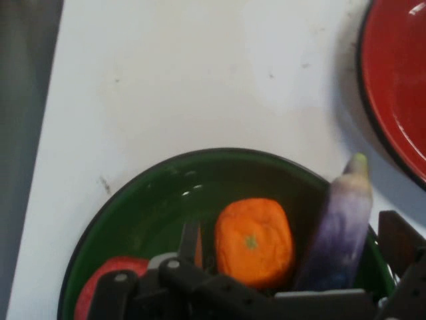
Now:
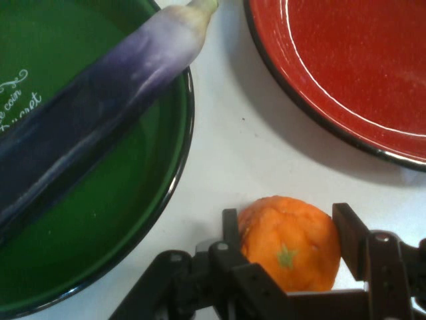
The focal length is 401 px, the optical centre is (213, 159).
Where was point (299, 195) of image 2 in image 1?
out of view
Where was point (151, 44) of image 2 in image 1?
[344, 222]
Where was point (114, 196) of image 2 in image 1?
out of view
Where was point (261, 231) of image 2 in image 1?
moved
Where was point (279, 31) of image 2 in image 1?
[407, 151]
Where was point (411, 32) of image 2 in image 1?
out of view
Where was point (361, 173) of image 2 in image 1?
out of view
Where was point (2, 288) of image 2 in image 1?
out of view
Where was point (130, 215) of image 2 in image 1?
out of view
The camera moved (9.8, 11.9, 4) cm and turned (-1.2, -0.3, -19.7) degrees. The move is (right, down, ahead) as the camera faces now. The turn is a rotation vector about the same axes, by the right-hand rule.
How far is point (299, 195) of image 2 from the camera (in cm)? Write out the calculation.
In image 1: out of view, so can't triangulate
Estimated depth ~ 24.1 cm
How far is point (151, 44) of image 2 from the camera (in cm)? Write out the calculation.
In image 1: (344, 222)
Lens distortion: small
With the camera's turn undone = (344, 222) rotated by (1.2, 0.3, 19.7) degrees = (318, 254)
Disparity in y = 254 - 44 = 210 px
Pixels from centre = 254 - 159 = 95 px
Depth = (focal length * move down - pixels from centre * move ahead) / disparity = (401 * 11.9 - 95 * 4) / 210 = (4771.9 - 380) / 210 = 4391.9 / 210 = 20.9 cm
